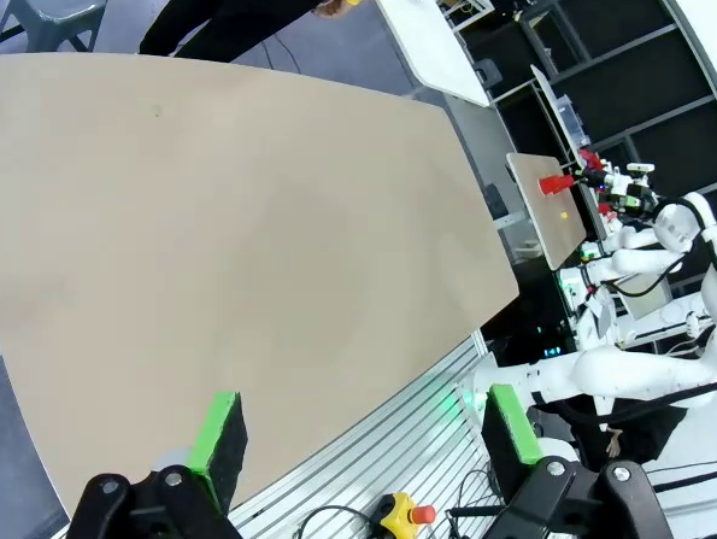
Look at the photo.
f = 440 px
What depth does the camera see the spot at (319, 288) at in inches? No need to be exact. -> 25 inches
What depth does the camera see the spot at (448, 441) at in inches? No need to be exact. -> 38 inches
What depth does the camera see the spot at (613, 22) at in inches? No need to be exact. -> 122 inches
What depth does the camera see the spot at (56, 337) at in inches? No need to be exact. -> 14 inches
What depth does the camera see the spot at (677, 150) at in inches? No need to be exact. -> 121 inches
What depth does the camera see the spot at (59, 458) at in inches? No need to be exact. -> 12 inches
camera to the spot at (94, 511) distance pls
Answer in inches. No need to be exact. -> 3 inches
